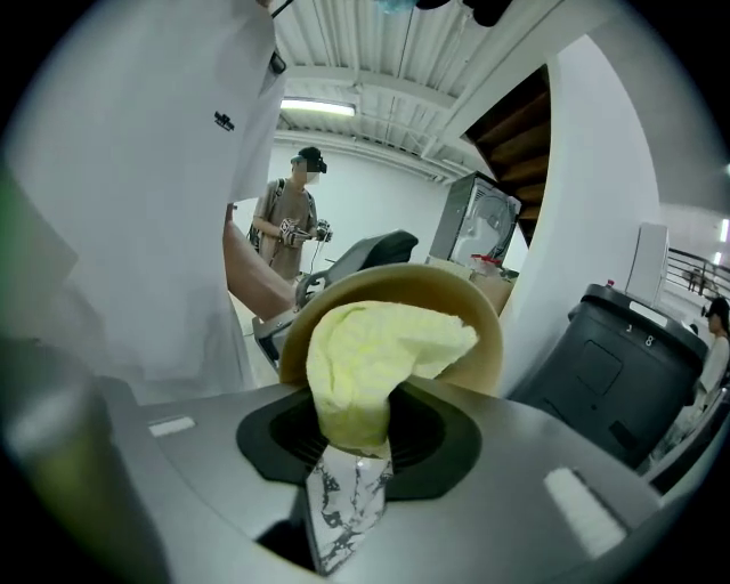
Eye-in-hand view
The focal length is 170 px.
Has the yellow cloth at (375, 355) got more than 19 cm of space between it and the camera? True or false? False.
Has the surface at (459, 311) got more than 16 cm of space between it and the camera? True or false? False.
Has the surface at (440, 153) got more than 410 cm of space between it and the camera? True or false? False.
